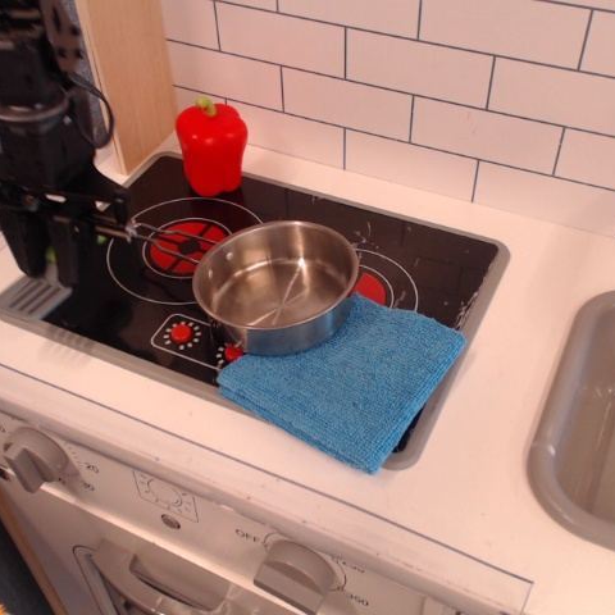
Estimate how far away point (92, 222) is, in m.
0.43
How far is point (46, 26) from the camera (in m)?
0.36
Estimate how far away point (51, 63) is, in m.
0.38
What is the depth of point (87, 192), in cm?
41.6
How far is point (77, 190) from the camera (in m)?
0.42
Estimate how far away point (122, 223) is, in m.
0.43
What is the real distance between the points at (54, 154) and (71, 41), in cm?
5.8
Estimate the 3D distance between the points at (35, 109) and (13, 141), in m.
0.03
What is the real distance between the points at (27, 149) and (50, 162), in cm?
1.3
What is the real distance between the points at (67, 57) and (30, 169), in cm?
6.2
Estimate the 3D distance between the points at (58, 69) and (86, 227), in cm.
8.8
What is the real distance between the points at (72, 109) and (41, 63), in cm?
3.9
